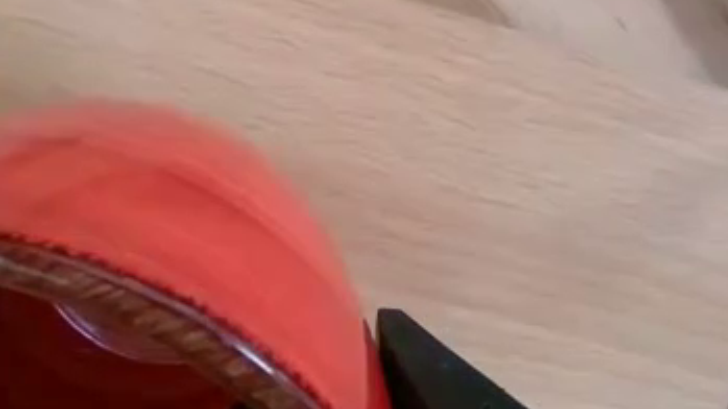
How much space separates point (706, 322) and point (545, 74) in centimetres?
8.1

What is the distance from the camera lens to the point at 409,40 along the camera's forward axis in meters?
0.165

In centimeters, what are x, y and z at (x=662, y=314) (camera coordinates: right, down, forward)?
(7.8, 2.9, 18.6)

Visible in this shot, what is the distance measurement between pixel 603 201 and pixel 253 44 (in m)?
0.097

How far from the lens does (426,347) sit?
0.298ft

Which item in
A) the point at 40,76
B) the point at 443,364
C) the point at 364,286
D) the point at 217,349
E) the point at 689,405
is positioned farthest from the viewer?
the point at 689,405

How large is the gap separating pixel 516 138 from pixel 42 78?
0.116 meters

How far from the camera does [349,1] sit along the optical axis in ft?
0.528

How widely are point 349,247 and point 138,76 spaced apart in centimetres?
6.6

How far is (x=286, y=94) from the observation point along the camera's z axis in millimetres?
161

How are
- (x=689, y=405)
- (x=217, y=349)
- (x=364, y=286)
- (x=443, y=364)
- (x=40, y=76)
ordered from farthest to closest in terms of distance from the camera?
(x=689, y=405), (x=364, y=286), (x=40, y=76), (x=443, y=364), (x=217, y=349)

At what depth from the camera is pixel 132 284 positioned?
0.057 meters

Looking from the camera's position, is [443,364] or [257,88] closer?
[443,364]

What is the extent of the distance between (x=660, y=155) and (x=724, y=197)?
22mm

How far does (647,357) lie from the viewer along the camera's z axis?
0.188 meters

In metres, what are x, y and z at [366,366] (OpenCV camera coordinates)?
(0.000, 0.021, 0.086)

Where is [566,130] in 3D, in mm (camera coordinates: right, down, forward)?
(50, -18, 175)

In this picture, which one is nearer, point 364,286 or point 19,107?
point 19,107

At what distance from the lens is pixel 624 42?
0.221 metres

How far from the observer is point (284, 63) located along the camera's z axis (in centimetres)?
16.0

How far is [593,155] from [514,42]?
0.035 meters

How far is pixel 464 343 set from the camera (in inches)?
7.02
